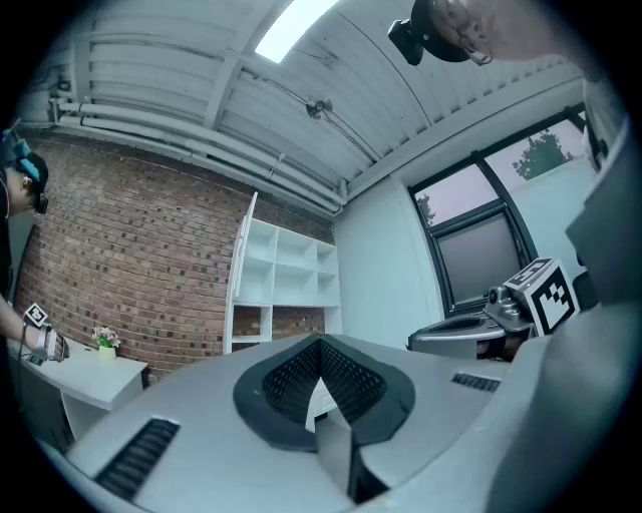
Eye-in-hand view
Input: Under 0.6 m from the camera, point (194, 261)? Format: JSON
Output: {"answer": false}
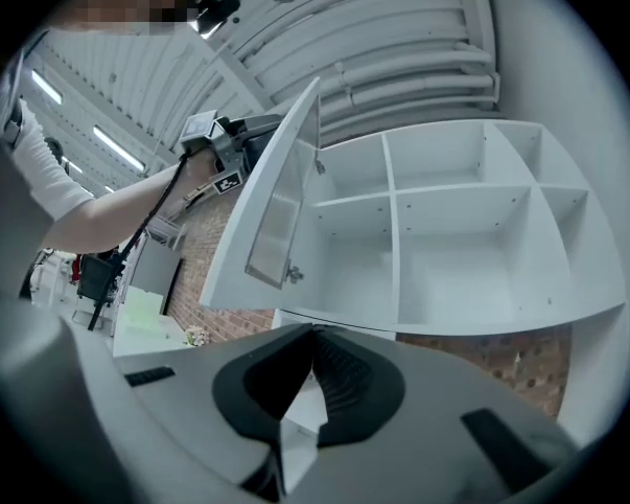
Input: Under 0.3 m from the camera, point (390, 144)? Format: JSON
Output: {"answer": false}
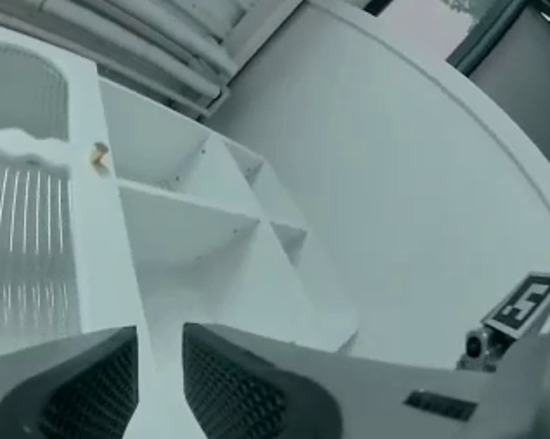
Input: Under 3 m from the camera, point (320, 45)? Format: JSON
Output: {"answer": true}
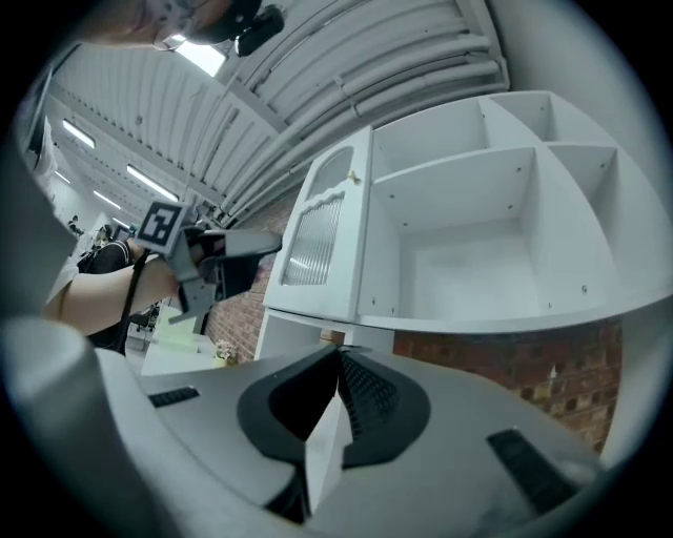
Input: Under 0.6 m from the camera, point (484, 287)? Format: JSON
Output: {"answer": true}
